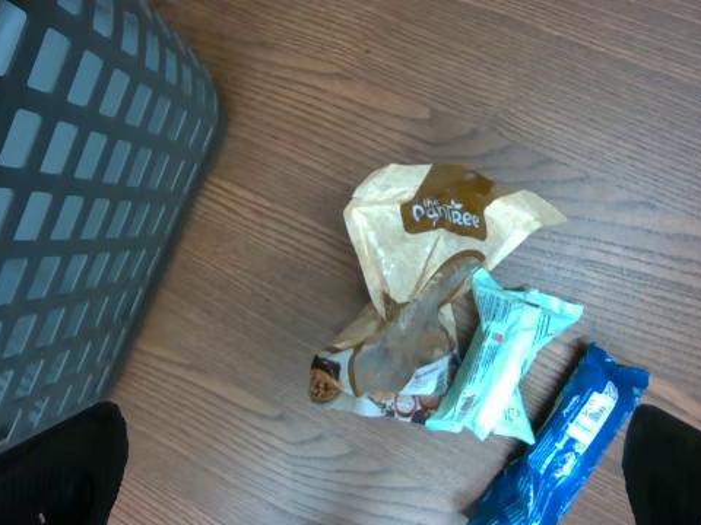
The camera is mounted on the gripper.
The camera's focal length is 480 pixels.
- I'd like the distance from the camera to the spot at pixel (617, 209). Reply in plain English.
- Seen from the camera, the spot at pixel (617, 209) lies at a depth of 354 mm.
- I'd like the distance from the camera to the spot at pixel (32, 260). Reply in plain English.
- Seen from the camera, the spot at pixel (32, 260) lies at a depth of 246 mm.
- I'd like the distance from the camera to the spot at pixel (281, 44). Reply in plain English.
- Seen from the camera, the spot at pixel (281, 44) lies at a depth of 405 mm.
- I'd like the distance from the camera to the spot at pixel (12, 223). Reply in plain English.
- Seen from the camera, the spot at pixel (12, 223) lies at a depth of 224 mm.
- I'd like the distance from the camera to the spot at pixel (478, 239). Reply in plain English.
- Seen from the camera, the spot at pixel (478, 239) lies at a depth of 324 mm.
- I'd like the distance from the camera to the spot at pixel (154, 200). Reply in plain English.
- Seen from the camera, the spot at pixel (154, 200) lies at a depth of 331 mm.
